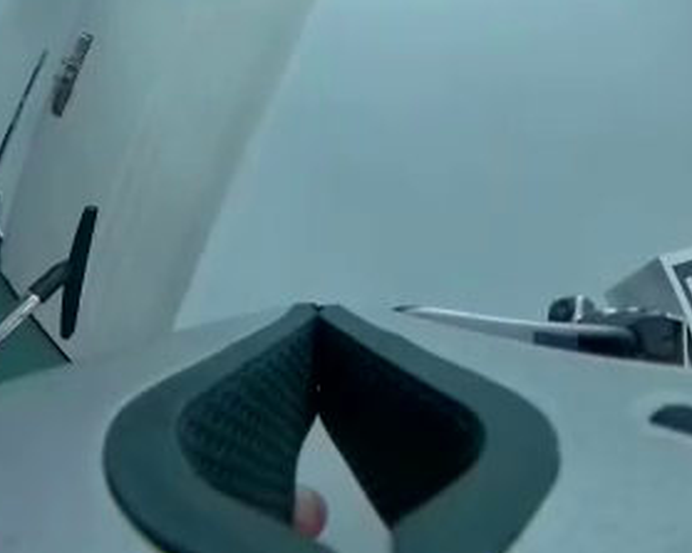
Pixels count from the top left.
(1) Tell which is farther away: the point at (353, 30) or the point at (244, 239).
Solution: The point at (244, 239) is further away.
(2) Tell which is farther away: the point at (214, 239) or the point at (646, 212).
Solution: The point at (214, 239) is further away.
(3) Tell which is farther away: the point at (100, 333) or the point at (509, 254).
Solution: The point at (100, 333) is further away.
(4) camera to the point at (375, 239) distance pls
Solution: 86.0 centimetres or so.
(5) Estimate the true distance between the point at (646, 212) and the point at (509, 254).
Solution: Roughly 30.7 centimetres in a straight line.
(6) Based on this photo, what's the distance between the point at (214, 239) and the point at (244, 239)?
Solution: roughly 9.4 centimetres
